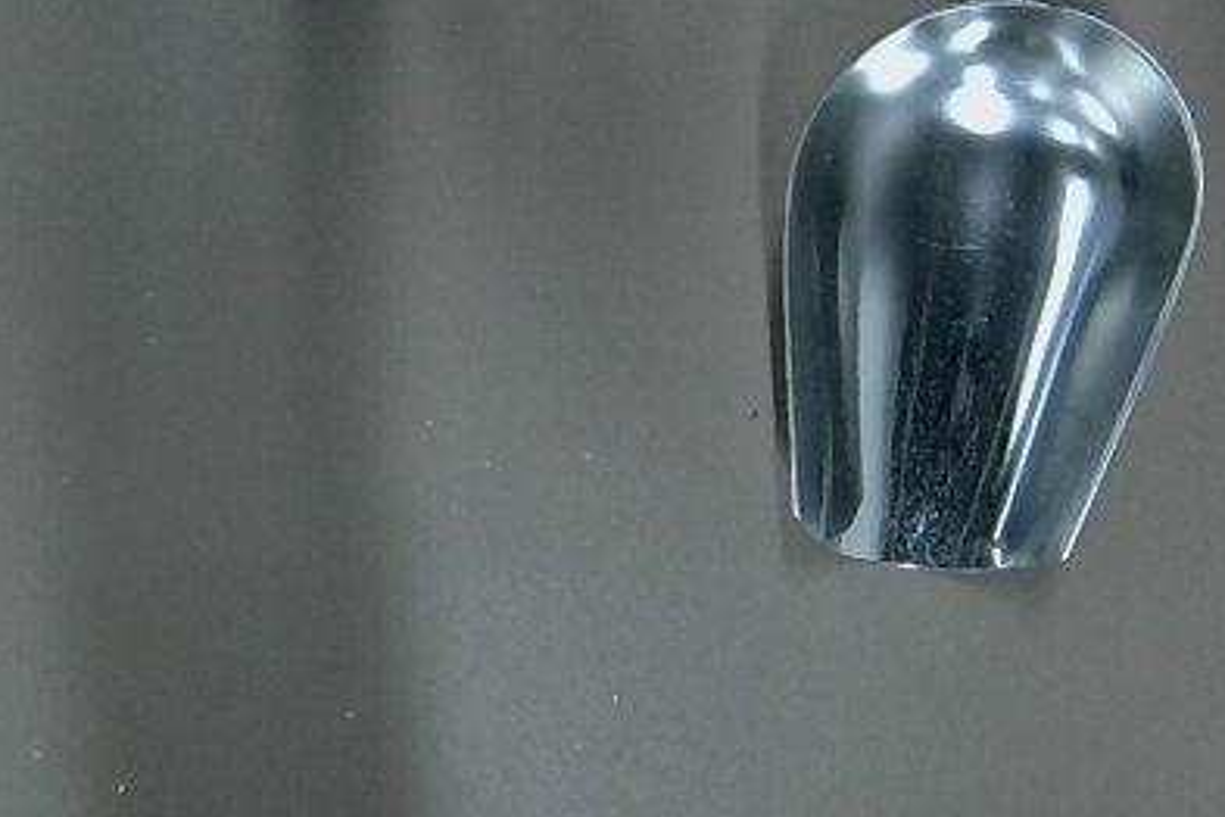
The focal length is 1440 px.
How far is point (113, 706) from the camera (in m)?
0.384
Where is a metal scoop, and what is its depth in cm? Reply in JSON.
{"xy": [995, 176], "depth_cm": 34.8}
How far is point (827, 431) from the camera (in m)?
0.363
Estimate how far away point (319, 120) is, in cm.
38.6
